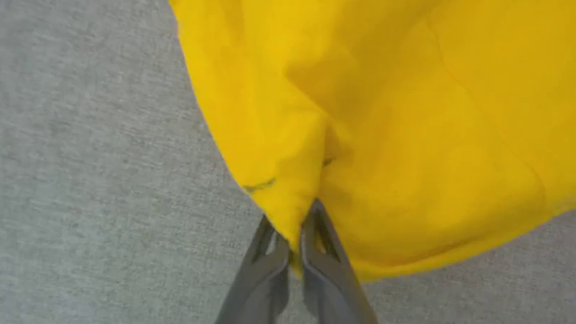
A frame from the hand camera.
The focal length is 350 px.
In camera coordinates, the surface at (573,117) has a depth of 14.2 centimeters.
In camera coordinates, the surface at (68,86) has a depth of 12.6 centimeters.
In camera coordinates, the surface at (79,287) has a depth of 12.9 centimeters.
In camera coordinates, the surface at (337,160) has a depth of 12.8 centimeters.
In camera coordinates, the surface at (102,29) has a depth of 12.8 centimeters.
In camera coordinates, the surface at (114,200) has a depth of 13.0 centimeters.
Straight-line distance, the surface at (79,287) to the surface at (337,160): 10.2 centimeters.
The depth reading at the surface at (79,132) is 12.6 centimeters.
